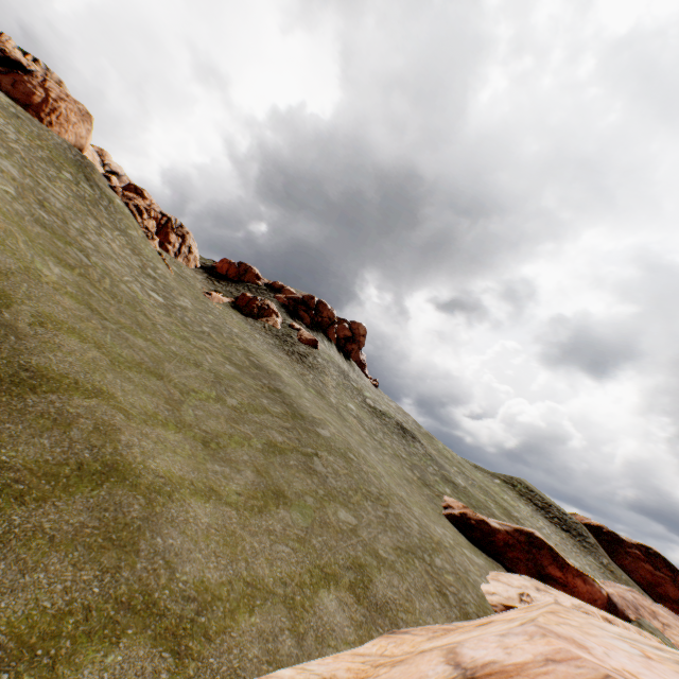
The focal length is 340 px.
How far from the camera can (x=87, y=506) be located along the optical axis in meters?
7.00

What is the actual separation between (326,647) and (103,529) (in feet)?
18.8

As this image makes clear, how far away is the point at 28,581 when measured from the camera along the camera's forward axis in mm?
5395

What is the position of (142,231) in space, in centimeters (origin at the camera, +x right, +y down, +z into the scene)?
(-1933, -1058, 3334)

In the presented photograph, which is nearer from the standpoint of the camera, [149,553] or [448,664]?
[448,664]

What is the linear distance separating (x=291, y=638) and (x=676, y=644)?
42.5 meters

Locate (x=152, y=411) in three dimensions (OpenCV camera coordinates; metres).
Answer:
(-6.43, 2.46, 11.66)

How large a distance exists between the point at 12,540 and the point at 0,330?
6359 mm

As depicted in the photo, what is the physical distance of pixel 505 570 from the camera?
78.2 feet

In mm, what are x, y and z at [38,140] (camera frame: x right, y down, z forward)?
(-24737, -16360, 27922)

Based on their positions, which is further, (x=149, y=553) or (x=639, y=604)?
(x=639, y=604)

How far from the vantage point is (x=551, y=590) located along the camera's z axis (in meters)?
19.4

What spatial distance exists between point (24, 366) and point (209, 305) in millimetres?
26927

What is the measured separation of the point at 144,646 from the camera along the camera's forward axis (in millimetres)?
5625

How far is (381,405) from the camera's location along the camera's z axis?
139 ft

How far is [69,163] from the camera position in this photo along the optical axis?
29156mm

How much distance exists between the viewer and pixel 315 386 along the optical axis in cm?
3269

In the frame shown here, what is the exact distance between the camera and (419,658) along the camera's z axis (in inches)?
257

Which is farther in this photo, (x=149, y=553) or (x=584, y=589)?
(x=584, y=589)

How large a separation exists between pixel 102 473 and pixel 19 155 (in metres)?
26.1

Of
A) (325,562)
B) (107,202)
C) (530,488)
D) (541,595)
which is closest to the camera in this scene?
(325,562)

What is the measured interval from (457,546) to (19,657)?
20.9m

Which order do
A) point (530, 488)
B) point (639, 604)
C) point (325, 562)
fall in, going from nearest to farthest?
1. point (325, 562)
2. point (639, 604)
3. point (530, 488)
